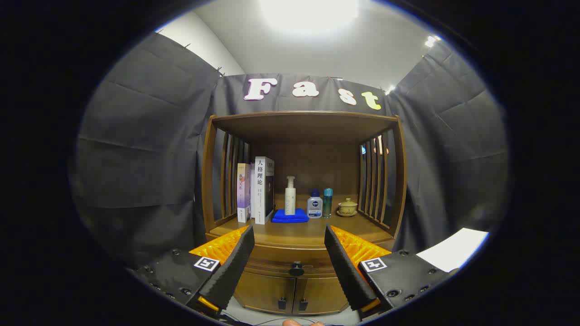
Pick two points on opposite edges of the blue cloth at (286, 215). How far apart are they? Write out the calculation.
True size ≈ 12.9 cm
Edge pixels: (274, 215), (306, 215)
Size in pixels = 306 − 274 = 32 px
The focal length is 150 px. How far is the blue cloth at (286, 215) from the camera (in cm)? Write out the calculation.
Distance from the camera = focal length × true size ÷ size in pixels = 150 × 12.9 ÷ 32 = 60.5 cm
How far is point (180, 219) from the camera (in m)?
0.697
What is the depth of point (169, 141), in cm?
67.1
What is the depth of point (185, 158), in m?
0.804
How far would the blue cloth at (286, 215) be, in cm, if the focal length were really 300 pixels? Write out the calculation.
Distance from the camera = focal length × true size ÷ size in pixels = 300 × 12.9 ÷ 32 = 120.9 cm
